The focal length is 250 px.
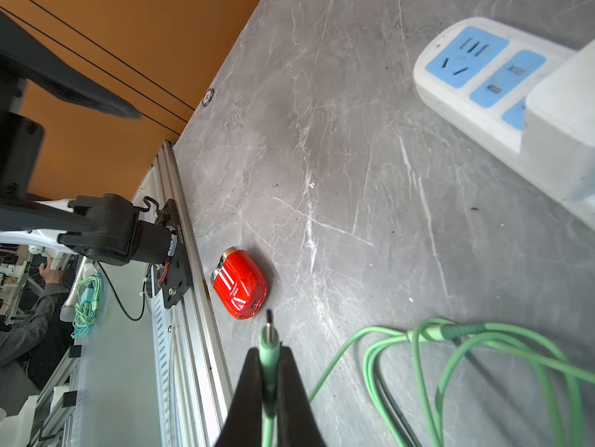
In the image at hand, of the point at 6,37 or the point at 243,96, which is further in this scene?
the point at 243,96

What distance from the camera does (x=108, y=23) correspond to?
0.414 meters

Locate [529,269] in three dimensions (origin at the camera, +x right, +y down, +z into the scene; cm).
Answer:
(13.0, 2.4, 15.8)

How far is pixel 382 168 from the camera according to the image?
0.742ft

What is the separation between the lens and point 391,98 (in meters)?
0.239

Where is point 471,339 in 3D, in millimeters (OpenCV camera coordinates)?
(98, 62, 156)

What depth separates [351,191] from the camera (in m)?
0.239

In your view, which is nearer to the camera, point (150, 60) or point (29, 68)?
point (29, 68)

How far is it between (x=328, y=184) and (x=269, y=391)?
0.200 meters

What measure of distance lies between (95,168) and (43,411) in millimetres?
651

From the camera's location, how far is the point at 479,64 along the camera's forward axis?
17.3 cm

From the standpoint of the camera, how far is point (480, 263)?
171 mm

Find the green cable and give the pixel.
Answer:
(462, 348)

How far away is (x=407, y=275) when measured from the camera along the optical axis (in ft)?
0.634

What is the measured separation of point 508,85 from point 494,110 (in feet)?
0.048

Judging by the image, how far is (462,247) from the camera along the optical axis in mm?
178

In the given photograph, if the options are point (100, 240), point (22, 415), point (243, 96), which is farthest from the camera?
point (22, 415)

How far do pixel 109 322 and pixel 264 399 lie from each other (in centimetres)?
63.9
